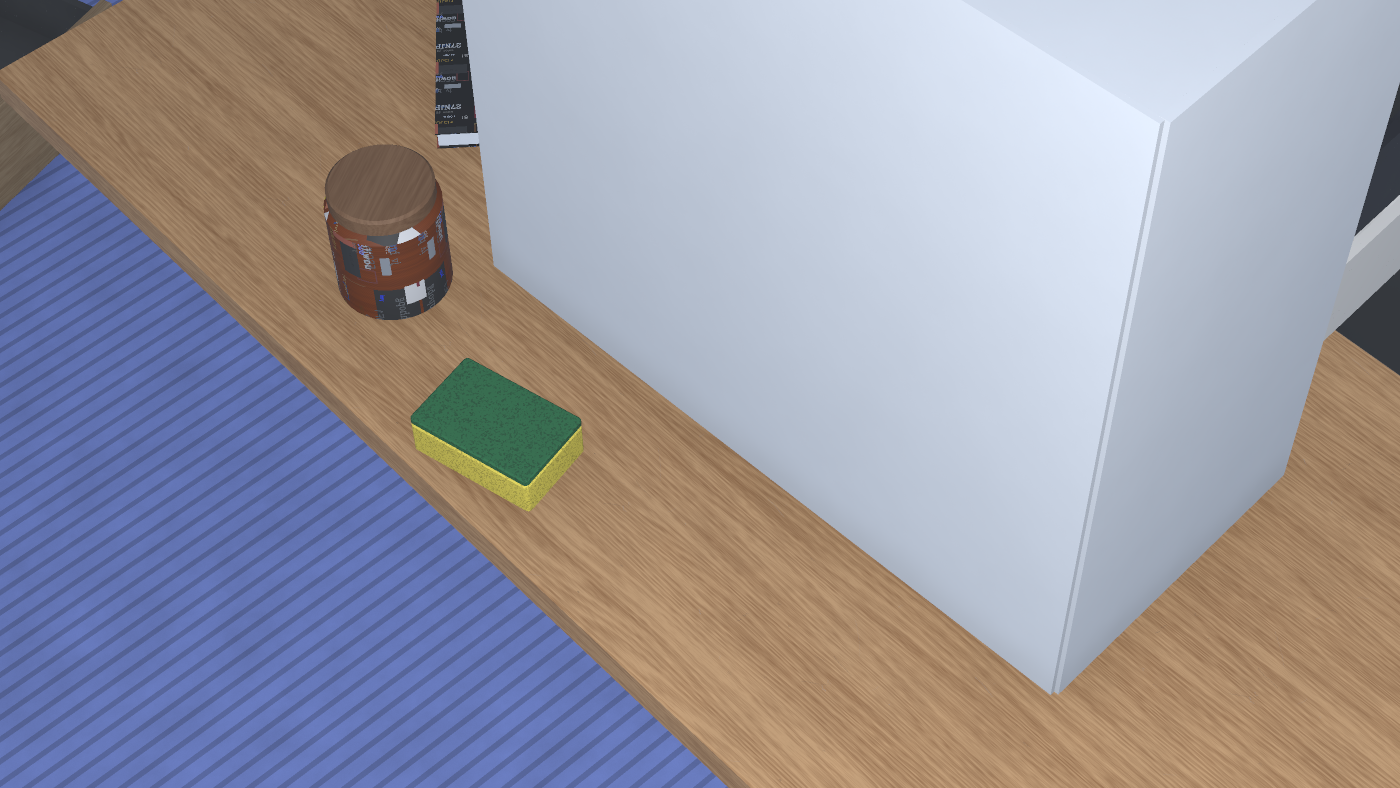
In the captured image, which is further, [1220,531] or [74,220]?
[74,220]

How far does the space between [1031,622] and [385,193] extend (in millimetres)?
523

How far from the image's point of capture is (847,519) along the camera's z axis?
62.38 inches

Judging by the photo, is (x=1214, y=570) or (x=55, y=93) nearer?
(x=1214, y=570)

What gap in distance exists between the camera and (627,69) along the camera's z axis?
145.1 cm

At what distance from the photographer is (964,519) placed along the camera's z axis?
147.4 cm

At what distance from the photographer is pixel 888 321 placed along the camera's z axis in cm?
140.4

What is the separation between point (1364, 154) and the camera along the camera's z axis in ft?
4.487

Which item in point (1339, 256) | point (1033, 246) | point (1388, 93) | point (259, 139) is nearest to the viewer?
point (1033, 246)

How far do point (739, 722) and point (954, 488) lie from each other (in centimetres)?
20.2

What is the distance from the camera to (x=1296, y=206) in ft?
4.367

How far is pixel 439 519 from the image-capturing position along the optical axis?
2.408 m

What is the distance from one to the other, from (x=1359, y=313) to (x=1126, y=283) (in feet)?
2.361

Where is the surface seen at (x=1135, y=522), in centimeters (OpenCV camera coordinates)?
(25.6, 7.5, 144.0)

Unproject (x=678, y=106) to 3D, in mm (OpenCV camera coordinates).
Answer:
(-13, -168, 1433)

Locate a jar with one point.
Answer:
(387, 232)

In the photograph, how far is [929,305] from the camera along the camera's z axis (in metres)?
1.363

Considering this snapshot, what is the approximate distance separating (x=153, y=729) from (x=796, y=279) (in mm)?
1058
